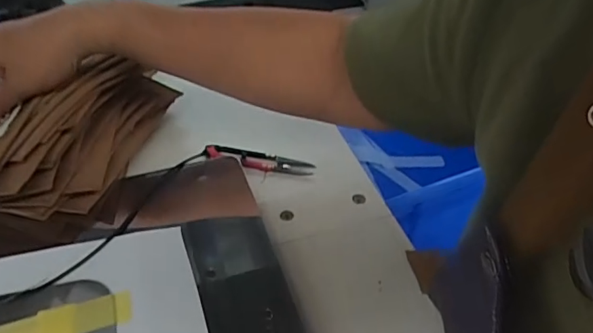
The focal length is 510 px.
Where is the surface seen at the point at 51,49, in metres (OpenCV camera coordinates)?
(-0.194, -0.092, 0.406)

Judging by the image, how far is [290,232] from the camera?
0.431m

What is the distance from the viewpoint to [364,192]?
463mm

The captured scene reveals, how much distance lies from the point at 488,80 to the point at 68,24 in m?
0.315

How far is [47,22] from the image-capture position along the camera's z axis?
0.398m

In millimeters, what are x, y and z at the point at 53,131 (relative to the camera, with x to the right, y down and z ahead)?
(-193, -28, 407)

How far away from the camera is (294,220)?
442mm

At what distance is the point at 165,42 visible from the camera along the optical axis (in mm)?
418

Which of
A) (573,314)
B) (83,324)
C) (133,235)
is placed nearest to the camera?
(573,314)

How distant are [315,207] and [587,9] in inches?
10.95

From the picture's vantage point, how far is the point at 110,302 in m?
0.356

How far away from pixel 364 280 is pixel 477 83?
181 millimetres

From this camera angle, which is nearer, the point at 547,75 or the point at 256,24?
the point at 547,75

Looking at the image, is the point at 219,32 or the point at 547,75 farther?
the point at 219,32

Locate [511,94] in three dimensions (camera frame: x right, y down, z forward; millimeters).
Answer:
(107, -36, 251)

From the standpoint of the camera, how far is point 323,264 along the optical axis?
16.07 inches

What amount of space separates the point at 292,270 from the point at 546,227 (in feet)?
0.723

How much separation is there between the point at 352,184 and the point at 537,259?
252 mm

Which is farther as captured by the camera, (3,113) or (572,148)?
(3,113)

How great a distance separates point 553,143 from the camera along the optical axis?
0.221 metres

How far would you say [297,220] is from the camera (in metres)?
0.441

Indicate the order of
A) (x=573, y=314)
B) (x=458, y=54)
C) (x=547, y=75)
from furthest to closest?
(x=458, y=54), (x=547, y=75), (x=573, y=314)

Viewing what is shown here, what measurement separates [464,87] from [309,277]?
7.40 inches
